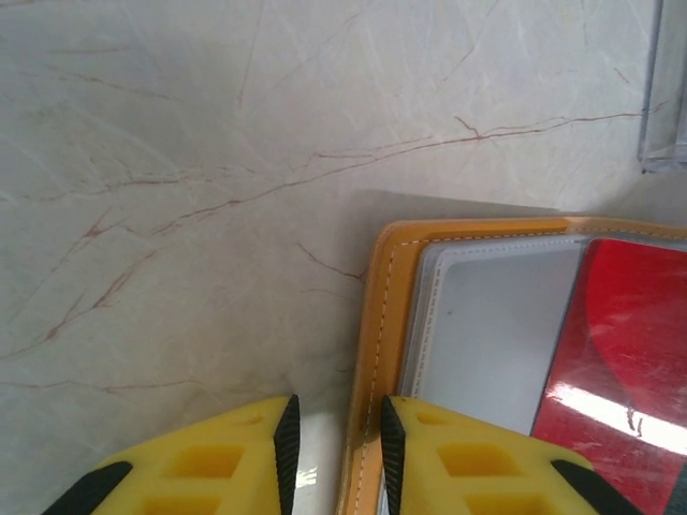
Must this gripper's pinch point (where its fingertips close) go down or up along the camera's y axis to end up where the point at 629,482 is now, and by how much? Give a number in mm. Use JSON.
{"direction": "down", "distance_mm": 21}

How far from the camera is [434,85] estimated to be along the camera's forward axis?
0.083 meters

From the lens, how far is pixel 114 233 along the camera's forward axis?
6.8 centimetres

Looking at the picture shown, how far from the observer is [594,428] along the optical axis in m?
0.109

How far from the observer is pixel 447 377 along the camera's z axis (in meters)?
0.100

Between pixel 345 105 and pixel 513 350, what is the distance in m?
0.074

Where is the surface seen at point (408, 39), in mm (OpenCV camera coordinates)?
(13, -41, 78)

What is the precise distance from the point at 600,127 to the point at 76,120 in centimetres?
11.4

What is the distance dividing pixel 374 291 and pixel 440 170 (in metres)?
0.030

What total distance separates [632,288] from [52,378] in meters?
0.122

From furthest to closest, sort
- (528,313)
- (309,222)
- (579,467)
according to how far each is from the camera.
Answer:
(528,313) > (309,222) > (579,467)

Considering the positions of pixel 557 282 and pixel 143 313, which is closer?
pixel 143 313

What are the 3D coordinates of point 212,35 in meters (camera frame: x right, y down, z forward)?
(-0.019, -0.035, 0.065)

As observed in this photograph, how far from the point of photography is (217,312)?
7.9 cm

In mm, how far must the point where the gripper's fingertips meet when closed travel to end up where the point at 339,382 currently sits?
8

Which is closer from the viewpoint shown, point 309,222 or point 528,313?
point 309,222

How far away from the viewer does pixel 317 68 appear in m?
0.073

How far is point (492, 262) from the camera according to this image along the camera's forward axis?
9.5 centimetres

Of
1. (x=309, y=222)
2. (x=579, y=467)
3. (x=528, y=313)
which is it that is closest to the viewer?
(x=579, y=467)

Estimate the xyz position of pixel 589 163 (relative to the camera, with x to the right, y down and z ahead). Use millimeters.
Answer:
(65, -24, 107)

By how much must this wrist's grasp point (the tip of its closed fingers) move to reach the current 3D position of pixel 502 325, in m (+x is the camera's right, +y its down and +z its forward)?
(0.040, -0.019, 0.010)

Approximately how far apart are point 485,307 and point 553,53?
0.059m

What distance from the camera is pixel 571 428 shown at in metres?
0.113

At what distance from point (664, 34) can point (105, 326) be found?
0.142 metres

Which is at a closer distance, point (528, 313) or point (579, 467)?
point (579, 467)

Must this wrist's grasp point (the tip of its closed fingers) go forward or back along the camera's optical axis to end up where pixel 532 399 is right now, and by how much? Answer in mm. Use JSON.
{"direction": "forward", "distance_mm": 24}

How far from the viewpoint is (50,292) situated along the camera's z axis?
67 mm
